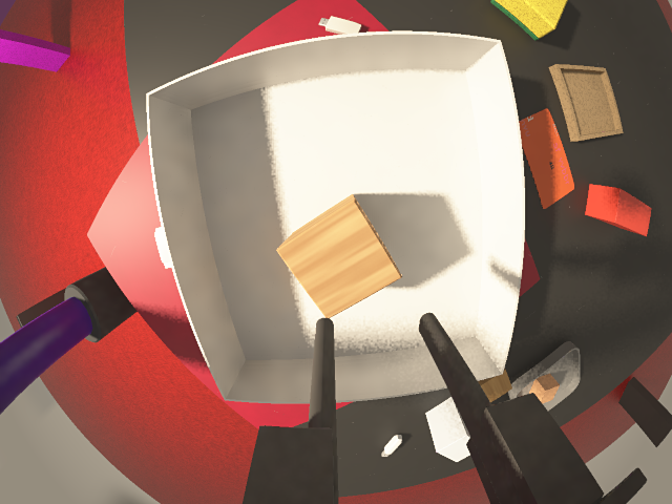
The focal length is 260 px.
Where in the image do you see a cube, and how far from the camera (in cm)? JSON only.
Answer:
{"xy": [339, 257], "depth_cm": 15.6}

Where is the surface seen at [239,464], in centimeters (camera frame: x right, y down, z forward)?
(-73.0, 161.5, 146.1)

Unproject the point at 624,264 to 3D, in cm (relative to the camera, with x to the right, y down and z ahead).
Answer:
(39.2, 1.6, 20.5)

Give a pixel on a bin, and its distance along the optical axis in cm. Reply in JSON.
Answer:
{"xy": [320, 149], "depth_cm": 19.2}

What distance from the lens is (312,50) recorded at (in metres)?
0.131

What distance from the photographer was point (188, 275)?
0.177 metres

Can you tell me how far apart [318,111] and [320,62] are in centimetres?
4.1

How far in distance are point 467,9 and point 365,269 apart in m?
0.255

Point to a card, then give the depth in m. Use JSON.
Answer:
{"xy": [546, 158], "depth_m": 0.182}

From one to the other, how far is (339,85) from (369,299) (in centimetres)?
17.8

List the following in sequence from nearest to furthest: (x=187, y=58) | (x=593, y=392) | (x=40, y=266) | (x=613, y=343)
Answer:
(x=187, y=58) < (x=613, y=343) < (x=593, y=392) < (x=40, y=266)

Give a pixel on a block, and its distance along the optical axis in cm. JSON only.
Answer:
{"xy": [448, 431], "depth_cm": 22.2}

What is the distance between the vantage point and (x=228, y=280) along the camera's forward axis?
22.5cm

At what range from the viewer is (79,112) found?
2.667 ft

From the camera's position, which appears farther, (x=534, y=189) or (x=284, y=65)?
(x=534, y=189)

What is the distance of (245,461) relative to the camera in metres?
1.436

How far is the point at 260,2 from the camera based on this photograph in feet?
0.511

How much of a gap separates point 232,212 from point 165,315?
149mm

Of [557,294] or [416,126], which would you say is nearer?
[416,126]

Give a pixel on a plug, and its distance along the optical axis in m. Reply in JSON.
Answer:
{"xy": [340, 25], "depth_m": 0.158}

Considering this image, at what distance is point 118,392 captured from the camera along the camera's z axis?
1.351 metres

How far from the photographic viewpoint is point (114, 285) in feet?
0.925
